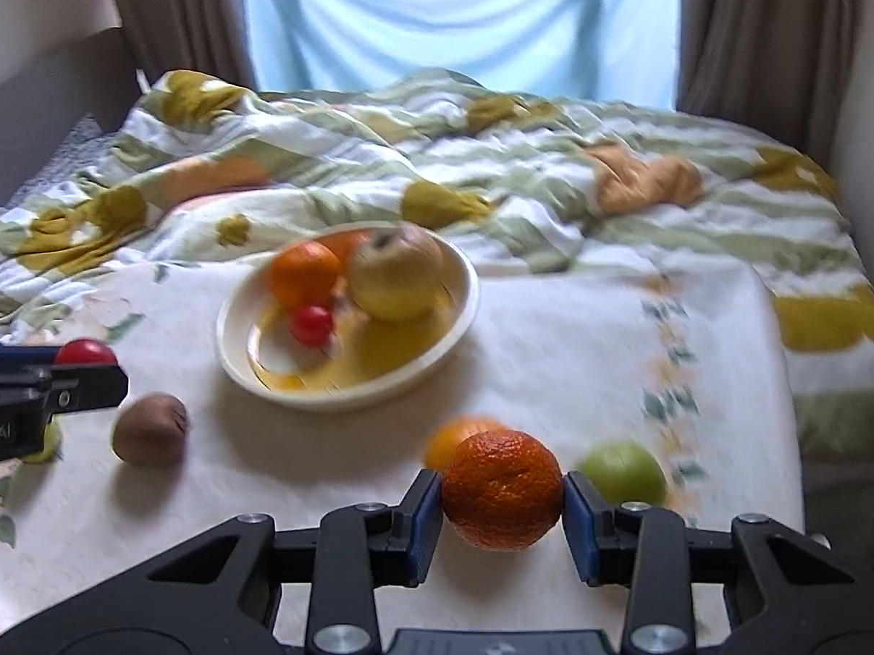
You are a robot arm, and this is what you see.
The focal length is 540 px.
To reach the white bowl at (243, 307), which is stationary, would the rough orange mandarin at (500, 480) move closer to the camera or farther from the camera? farther
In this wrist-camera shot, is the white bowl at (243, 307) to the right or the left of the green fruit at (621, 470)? left
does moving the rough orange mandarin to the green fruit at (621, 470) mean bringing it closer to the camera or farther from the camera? farther
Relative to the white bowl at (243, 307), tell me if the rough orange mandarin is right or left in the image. right
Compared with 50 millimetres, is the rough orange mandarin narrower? yes
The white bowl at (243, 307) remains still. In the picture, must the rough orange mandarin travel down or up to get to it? up
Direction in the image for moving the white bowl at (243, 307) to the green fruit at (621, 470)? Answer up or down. down
